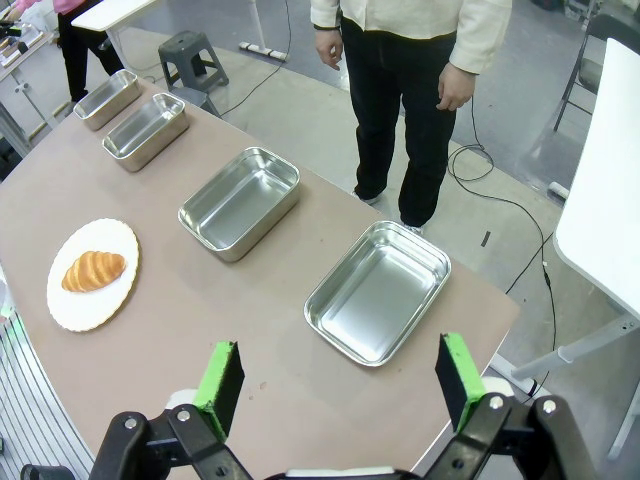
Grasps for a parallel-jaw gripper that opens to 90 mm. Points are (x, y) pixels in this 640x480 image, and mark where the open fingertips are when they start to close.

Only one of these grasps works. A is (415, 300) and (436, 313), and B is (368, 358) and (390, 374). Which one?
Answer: A

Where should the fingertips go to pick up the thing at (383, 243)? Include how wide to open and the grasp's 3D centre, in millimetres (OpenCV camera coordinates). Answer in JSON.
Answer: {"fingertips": [[334, 253], [362, 281]], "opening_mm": 58, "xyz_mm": [38, 28, 498]}

